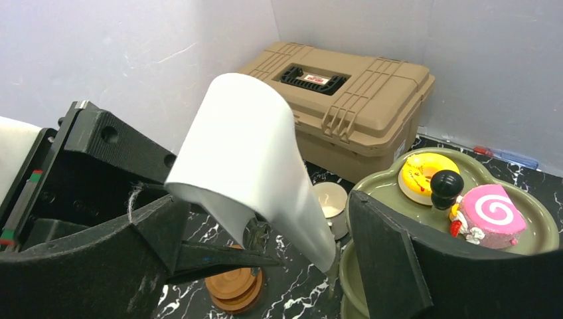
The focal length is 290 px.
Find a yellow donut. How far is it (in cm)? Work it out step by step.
Pixel: (425, 163)
Edge pixels: (406, 195), (442, 155)
Size in pixels = sqrt((442 - 406)^2 + (195 - 155)^2) = 54 px
Actual size ≈ 6.5 cm
Distance = focal length * actual size / size in pixels = 290 * 6.5 / 54 = 34.9 cm
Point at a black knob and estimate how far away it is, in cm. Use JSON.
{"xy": [446, 182], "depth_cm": 27.1}
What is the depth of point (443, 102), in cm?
66.9
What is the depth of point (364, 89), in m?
0.56
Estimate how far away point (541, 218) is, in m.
0.29
